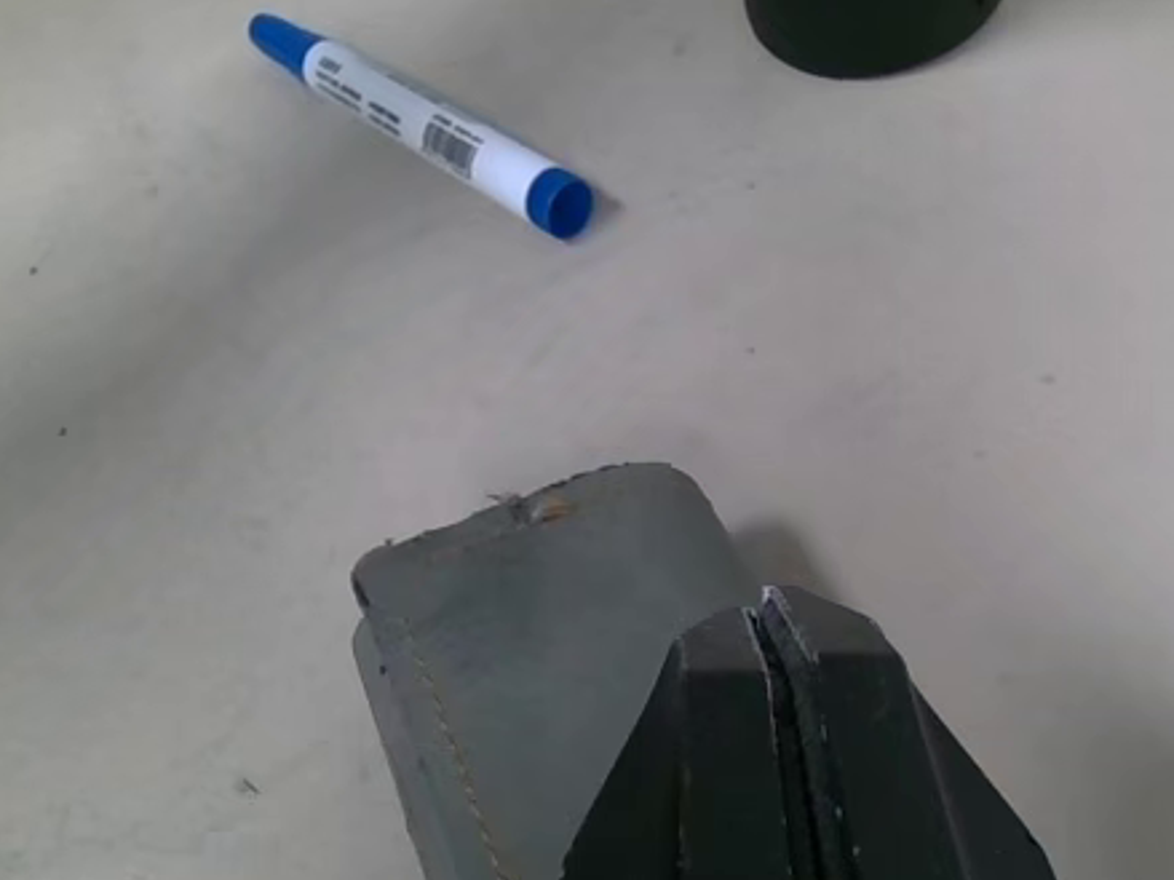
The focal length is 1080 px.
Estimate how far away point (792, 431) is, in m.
0.192
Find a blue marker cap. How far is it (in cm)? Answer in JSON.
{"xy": [560, 201], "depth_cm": 22.0}
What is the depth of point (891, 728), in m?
0.072
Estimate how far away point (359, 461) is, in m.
0.215
